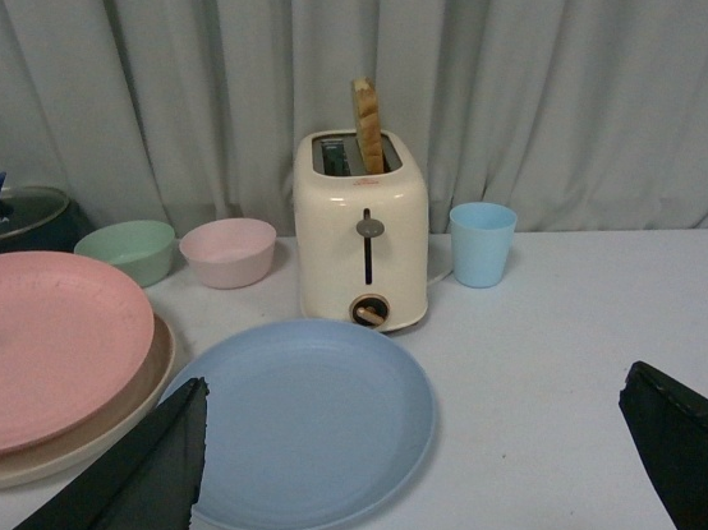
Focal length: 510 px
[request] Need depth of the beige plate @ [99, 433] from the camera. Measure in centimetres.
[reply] 41
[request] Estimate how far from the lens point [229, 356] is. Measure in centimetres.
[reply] 48
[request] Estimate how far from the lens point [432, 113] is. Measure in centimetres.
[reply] 61
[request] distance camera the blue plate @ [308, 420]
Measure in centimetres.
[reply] 42
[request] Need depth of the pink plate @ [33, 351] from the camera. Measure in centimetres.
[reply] 48
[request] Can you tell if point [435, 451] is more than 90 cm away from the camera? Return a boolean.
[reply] false
